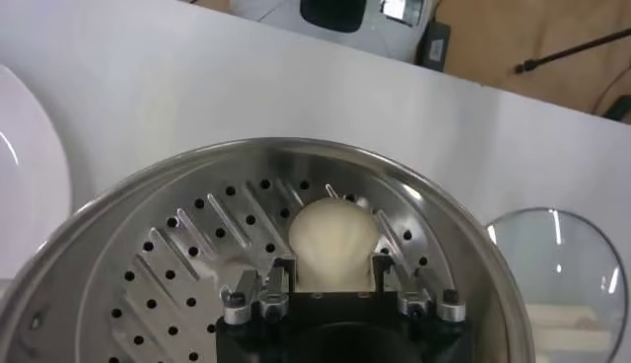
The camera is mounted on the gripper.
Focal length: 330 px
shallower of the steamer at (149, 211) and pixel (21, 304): pixel (21, 304)
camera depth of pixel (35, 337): 180 mm
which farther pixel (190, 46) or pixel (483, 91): pixel (483, 91)
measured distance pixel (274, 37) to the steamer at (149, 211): 240 mm
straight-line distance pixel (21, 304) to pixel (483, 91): 462 mm
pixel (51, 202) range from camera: 329 mm
